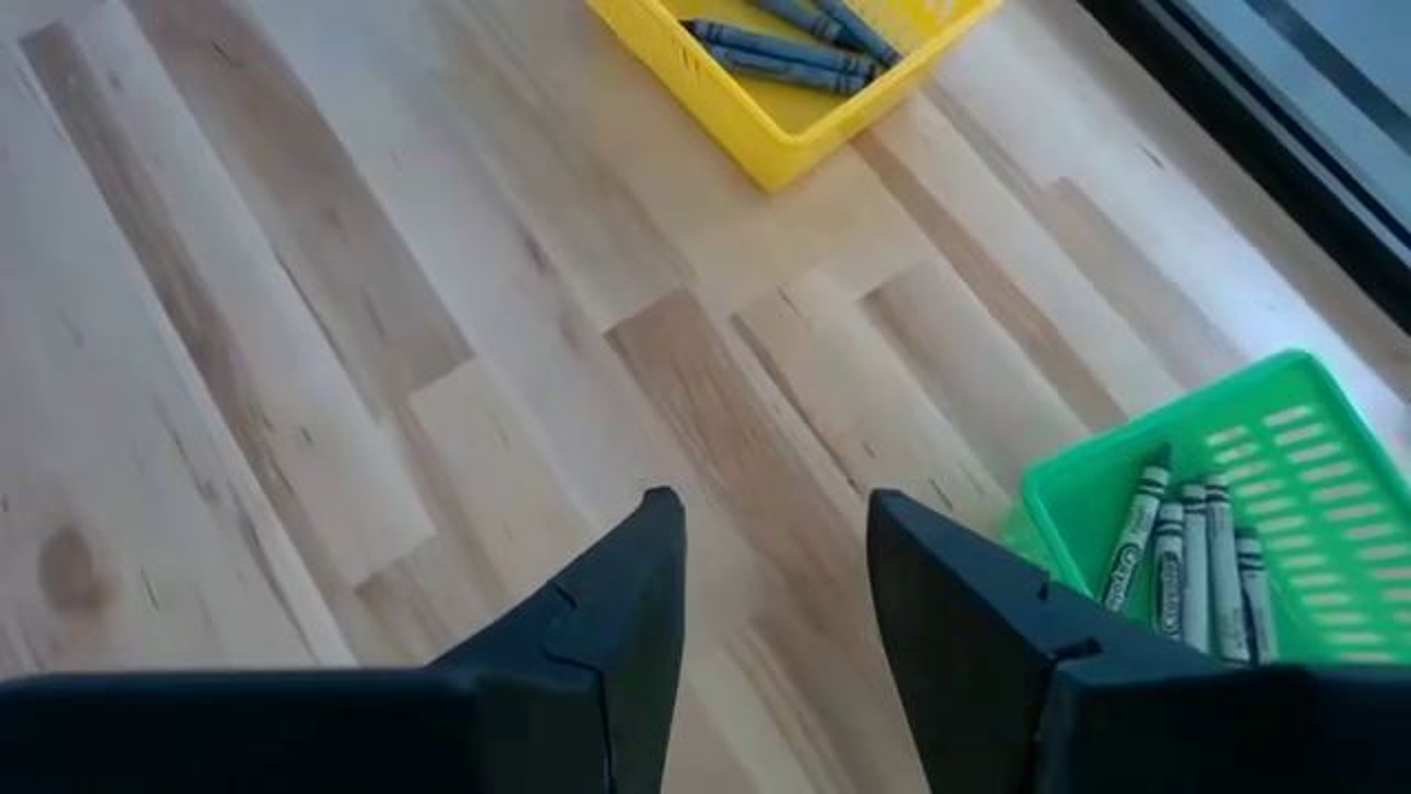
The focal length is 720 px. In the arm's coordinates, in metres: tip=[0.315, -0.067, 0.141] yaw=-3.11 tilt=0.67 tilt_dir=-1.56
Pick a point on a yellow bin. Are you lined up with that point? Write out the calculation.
Yellow bin: pixel (777, 135)
Where the gripper would land, going straight down: (743, 581)
Gap right in the image ≈ 0.011 m
Gap up in the image ≈ 0.143 m
Image right, in the arm's axes = (cos(yaw), sin(yaw)) = (cos(-3.11), sin(-3.11)) = (-1.000, -0.032)
Image up, in the arm's axes = (-sin(yaw), cos(yaw)) = (0.032, -1.000)
Move = gap right × image right + gap up × image up = 0.011 × (-1.000, -0.032) + 0.143 × (0.032, -1.000) = (-0.006, -0.143) m
Goal = tip + move = (0.315, -0.067) + (-0.006, -0.143) = (0.309, -0.210) m
Distance to move = √((-0.006)² + (-0.143)²) = 0.143 m
Lined up (within 0.02 m)? 0.143 ≥ 0.02, so no
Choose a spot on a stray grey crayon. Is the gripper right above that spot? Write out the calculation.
Stray grey crayon: pixel (874, 45)
Where the gripper would land, going straight down: (743, 581)
Gap right in the image ≈ 0.059 m
Gap up in the image ≈ 0.226 m
Image right, in the arm's axes = (cos(yaw), sin(yaw)) = (cos(-3.11), sin(-3.11)) = (-1.000, -0.032)
Image up, in the arm's axes = (-sin(yaw), cos(yaw)) = (0.032, -1.000)
Move = gap right × image right + gap up × image up = 0.059 × (-1.000, -0.032) + 0.226 × (0.032, -1.000) = (-0.052, -0.228) m
Goal = tip + move = (0.315, -0.067) + (-0.052, -0.228) = (0.263, -0.295) m
Distance to move = √((-0.052)² + (-0.228)²) = 0.234 m
Lined up (within 0.02 m)? 0.234 ≥ 0.02, so no
